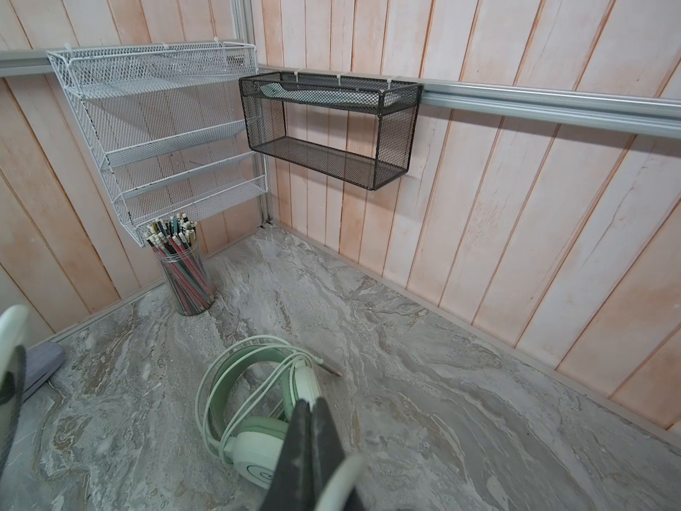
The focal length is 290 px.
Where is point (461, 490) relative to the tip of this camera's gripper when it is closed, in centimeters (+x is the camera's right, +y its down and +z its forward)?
(16.2, 23.0, 29.4)

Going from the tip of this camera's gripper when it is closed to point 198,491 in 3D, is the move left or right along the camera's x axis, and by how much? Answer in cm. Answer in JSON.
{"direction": "left", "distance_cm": 17.2}

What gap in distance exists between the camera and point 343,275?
2.274 feet

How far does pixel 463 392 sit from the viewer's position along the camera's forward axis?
0.489 m

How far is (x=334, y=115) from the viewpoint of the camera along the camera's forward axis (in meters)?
0.628

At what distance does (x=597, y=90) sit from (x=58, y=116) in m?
0.823

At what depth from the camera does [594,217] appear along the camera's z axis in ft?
1.444

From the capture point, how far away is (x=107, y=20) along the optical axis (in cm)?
46.3

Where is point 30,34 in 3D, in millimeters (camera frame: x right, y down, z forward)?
(-497, -333, 397)

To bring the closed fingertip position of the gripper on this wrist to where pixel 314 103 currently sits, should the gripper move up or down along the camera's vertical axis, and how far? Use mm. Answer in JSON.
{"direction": "up", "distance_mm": 289}

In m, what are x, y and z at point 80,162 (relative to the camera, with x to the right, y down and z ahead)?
(-0.510, -0.171, 0.504)

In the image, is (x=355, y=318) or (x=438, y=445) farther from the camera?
(x=355, y=318)

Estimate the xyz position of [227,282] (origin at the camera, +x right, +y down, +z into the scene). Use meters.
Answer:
(-0.272, 0.059, 0.658)

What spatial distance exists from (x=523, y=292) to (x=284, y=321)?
440 mm

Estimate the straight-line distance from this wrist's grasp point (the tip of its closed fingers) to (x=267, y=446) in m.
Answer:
0.278

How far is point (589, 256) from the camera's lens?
0.462 m

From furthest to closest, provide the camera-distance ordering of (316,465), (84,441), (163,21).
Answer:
(163,21) > (84,441) > (316,465)

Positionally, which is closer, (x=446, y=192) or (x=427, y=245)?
(x=446, y=192)

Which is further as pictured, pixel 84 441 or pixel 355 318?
pixel 355 318

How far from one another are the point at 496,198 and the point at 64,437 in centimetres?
75.8

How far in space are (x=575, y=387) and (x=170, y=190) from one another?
2.850ft

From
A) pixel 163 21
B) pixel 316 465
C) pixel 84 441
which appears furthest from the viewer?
pixel 163 21

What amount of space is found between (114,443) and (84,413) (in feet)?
0.269

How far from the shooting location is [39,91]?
425 mm

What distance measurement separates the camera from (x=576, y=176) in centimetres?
43.3

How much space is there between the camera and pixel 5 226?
17.76 inches

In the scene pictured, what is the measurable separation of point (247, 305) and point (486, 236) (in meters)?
0.482
